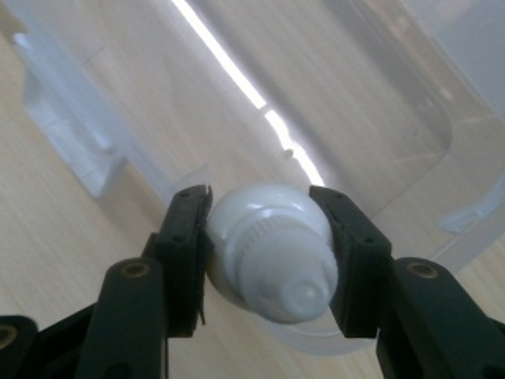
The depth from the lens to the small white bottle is 0.073 meters.
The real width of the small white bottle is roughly 0.029 meters.
